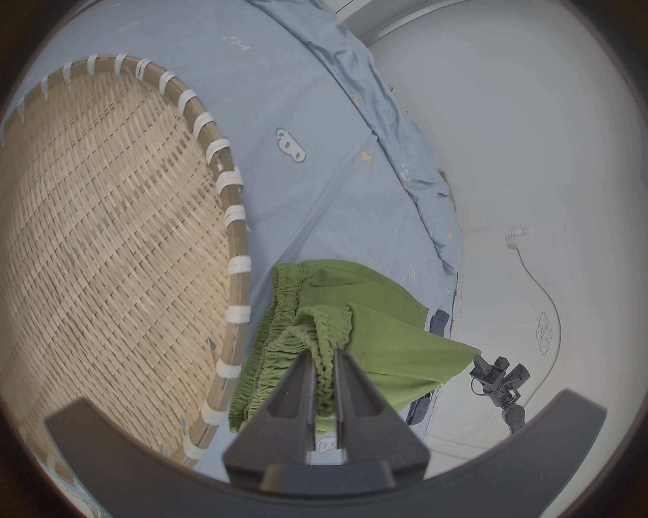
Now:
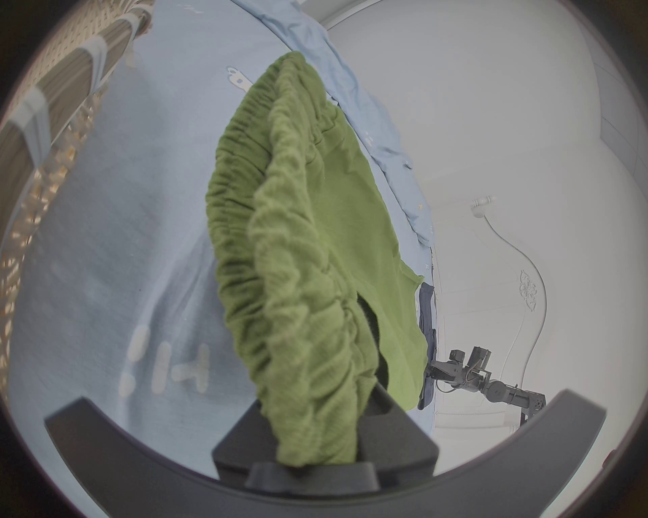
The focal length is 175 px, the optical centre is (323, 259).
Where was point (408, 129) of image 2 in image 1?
[452, 147]
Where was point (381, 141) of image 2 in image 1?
[416, 174]
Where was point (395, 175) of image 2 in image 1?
[427, 206]
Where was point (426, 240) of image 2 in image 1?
[451, 267]
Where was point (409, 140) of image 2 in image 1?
[452, 158]
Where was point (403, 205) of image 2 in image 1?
[432, 234]
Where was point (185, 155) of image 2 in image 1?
[250, 232]
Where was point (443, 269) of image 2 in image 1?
[466, 297]
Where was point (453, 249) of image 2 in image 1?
[480, 278]
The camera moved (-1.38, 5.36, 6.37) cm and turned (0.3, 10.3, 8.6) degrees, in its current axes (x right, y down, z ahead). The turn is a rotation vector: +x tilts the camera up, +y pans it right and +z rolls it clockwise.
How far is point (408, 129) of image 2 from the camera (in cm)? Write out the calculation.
Same point in image 1: (452, 147)
Lens distortion: too large to triangulate
Depth ≈ 114.1 cm
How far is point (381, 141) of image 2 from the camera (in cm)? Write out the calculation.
Same point in image 1: (416, 174)
Lens distortion: too large to triangulate
Depth ≈ 42.6 cm
